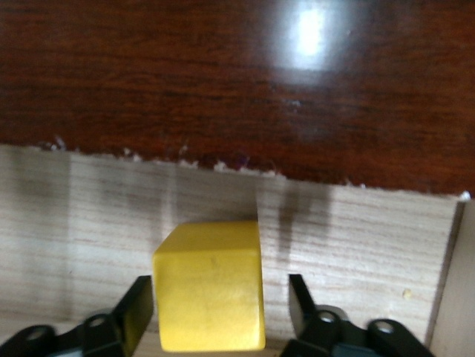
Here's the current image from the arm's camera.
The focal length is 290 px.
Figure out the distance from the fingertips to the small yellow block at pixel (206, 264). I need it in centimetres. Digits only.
4.6
